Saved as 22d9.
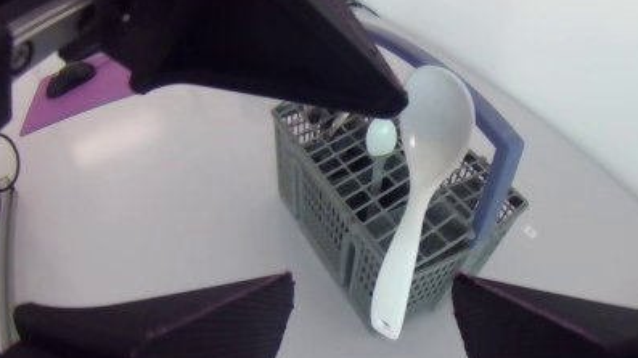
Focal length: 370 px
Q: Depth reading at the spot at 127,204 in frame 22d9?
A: 420 mm
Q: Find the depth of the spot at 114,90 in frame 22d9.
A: 609 mm
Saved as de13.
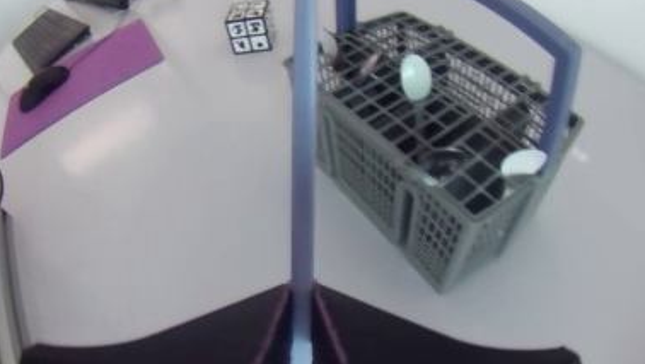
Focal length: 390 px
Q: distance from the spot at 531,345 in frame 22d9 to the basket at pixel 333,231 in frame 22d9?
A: 256 mm
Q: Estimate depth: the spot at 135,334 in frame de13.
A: 306 mm
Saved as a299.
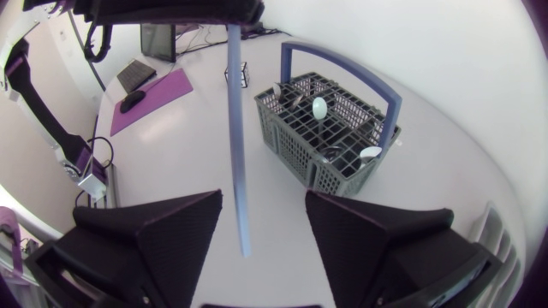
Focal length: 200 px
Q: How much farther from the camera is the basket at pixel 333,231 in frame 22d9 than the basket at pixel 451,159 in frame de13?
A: 73 mm
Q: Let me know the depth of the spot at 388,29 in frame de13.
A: 354 mm
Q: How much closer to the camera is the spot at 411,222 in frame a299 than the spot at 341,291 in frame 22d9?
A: 305 mm
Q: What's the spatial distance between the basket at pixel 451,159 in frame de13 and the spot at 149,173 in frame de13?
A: 346 mm
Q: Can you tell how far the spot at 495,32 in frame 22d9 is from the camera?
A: 638 mm
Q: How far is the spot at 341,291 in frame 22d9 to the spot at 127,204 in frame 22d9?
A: 286 mm
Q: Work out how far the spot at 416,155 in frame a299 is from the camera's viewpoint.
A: 351 mm
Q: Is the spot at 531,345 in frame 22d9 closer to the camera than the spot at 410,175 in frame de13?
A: yes
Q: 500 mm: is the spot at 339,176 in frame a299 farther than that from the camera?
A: no
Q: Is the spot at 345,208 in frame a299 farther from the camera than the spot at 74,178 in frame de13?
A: no
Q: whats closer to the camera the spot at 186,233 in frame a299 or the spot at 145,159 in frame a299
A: the spot at 186,233 in frame a299
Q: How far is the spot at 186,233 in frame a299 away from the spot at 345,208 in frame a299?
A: 65 mm
